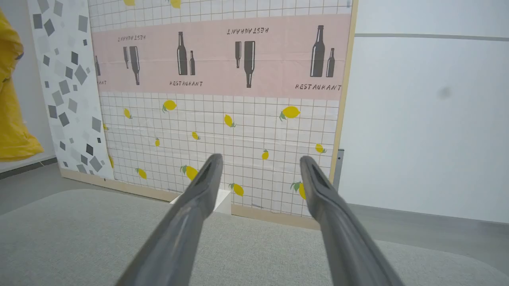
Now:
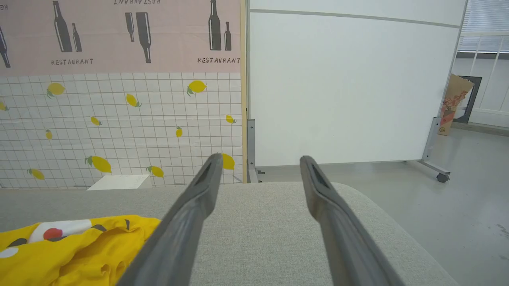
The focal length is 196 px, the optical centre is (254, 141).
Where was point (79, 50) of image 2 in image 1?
[193, 74]
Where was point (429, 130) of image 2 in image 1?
out of view
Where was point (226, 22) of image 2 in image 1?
[332, 48]
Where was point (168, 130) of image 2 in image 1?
[255, 152]
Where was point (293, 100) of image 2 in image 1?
[396, 133]
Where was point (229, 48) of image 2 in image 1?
[330, 75]
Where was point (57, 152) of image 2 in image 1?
[161, 158]
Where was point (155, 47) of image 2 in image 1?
[257, 73]
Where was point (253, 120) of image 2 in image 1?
[341, 151]
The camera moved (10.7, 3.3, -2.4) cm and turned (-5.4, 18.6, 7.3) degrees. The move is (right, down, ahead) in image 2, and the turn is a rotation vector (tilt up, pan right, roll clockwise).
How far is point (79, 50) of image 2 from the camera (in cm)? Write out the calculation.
Same point in image 1: (193, 74)
Lens distortion: too large to triangulate
Depth by eye: about 73.8 cm
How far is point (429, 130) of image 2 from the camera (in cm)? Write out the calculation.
Same point in image 1: out of view, so can't triangulate
Depth by eye: about 117.9 cm
